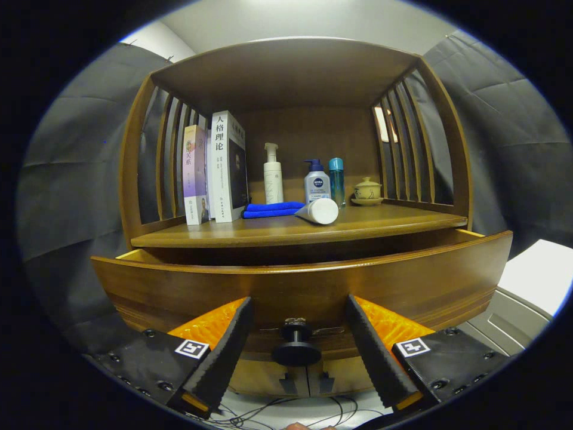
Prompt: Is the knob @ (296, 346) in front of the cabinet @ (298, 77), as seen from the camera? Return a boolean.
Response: True

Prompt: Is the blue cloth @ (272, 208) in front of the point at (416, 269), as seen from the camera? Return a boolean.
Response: False

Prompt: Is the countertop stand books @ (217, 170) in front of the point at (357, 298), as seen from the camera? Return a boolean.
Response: False

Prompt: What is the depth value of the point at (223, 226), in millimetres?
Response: 327 millimetres

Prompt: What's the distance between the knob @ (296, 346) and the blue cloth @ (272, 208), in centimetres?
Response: 32.8 centimetres

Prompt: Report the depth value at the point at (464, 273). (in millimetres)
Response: 127 millimetres

